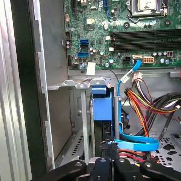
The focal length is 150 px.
From the viewpoint of this photo, the point at (4, 119) is 37.8 centimetres away.
Of the disk at (102, 107) and the point at (139, 112), the one in front from the camera's view is the disk at (102, 107).
The 3D distance between the point at (91, 108) and the disk at (102, 107) comes to 1.3 centimetres.
The Euclidean distance from the point at (134, 145) to the point at (139, 112) measures 9.0 centimetres.
Out of the point at (11, 32) and the point at (91, 108), closest to the camera is the point at (91, 108).
Going straight from the point at (164, 6) to the point at (11, 32) covers 32.5 centimetres.
